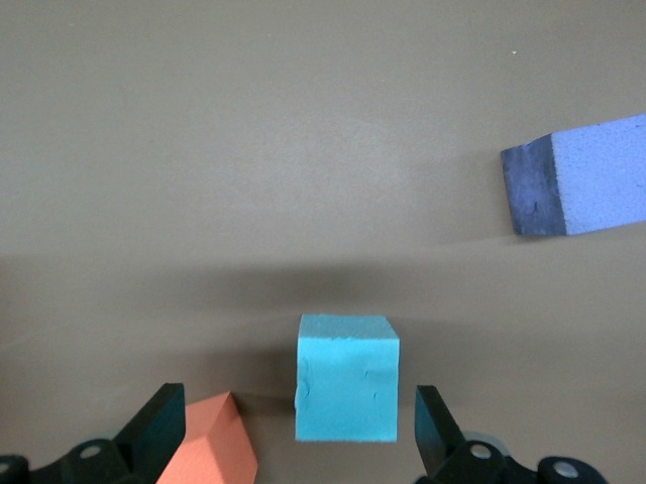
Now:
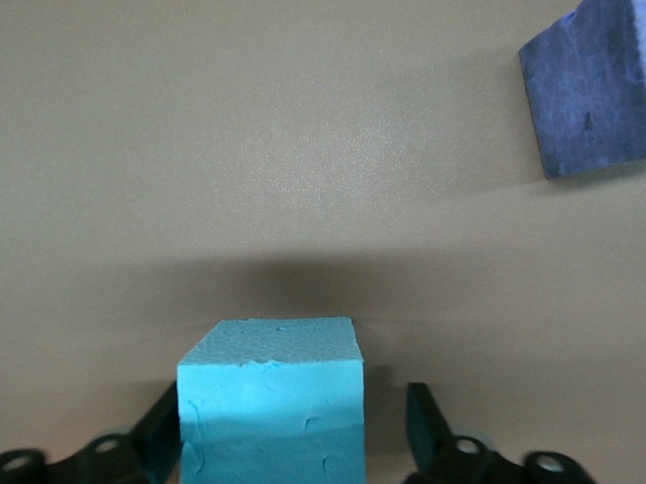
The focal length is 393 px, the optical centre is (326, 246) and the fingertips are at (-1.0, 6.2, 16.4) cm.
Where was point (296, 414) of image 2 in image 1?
[361, 368]
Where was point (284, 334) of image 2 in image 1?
[347, 324]
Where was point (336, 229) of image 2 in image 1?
[377, 259]
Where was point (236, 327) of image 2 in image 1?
[316, 318]
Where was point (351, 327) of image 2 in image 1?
[387, 321]
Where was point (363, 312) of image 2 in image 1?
[391, 312]
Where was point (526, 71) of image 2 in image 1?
[504, 166]
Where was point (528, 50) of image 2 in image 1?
[505, 154]
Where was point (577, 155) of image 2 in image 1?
[531, 224]
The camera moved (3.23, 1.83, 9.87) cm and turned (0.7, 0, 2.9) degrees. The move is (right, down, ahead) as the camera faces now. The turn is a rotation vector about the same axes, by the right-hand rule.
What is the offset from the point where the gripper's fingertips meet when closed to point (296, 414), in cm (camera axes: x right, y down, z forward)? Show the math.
Same point in image 1: (361, 368)
Lens distortion: small
Without the rotation = (361, 368) rotated by (-0.7, 0, -2.9) degrees = (367, 371)
Parallax in x = 367 - 296 = 71 px
Pixels from centre = 367 - 326 = 41 px
Depth = (focal length · move right - pixels from centre · move ahead) / parallax = (393 · 3.23 - 41 · 9.87) / 71 = (1269.39 - 404.67) / 71 = 864.72 / 71 = 12.2 cm
Right of the camera = (x - centre x) · depth / focal length = (296 - 326) · 12.2 / 393 = -0.9 cm
Down from the camera = (y - centre y) · depth / focal length = (414 - 246) · 12.2 / 393 = 5.2 cm
Offset = (right, down, depth) - fingertips = (-0.9, 5.2, 12.2) - (-1.0, 6.2, 16.4) = (0.1, -1.0, -4.2) cm
Between the fingers? maybe
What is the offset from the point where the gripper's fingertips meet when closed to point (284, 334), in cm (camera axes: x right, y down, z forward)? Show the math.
Same point in image 1: (347, 324)
Lens distortion: small
Without the rotation = (347, 324) rotated by (-0.7, 0, -2.9) degrees = (351, 328)
Parallax in x = 351 - 284 = 67 px
Pixels from centre = 351 - 326 = 25 px
Depth = (focal length · move right - pixels from centre · move ahead) / parallax = (393 · 3.23 - 25 · 9.87) / 67 = (1269.39 - 246.75) / 67 = 1022.64 / 67 = 15.3 cm
Right of the camera = (x - centre x) · depth / focal length = (284 - 326) · 15.3 / 393 = -1.6 cm
Down from the camera = (y - centre y) · depth / focal length = (334 - 246) · 15.3 / 393 = 3.4 cm
Offset = (right, down, depth) - fingertips = (-1.6, 3.4, 15.3) - (-1.0, 6.2, 16.4) = (-0.6, -2.8, -1.1) cm
Between the fingers? no
